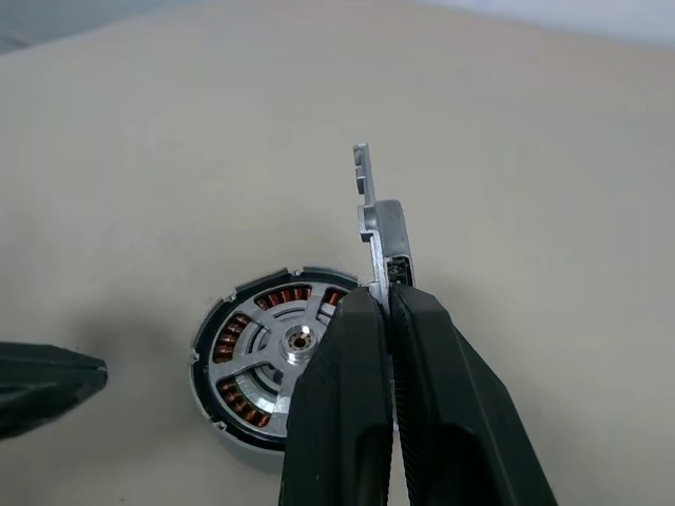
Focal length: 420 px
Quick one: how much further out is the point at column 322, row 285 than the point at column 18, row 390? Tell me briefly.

By about 6.0 centimeters.

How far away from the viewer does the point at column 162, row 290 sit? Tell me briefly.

Maybe 22.9 centimeters.

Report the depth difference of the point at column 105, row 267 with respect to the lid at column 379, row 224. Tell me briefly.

Estimated 13.8 centimeters.

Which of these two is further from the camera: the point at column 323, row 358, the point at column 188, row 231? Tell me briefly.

Probably the point at column 188, row 231.

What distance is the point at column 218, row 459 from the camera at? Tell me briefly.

16.7 centimeters or so.

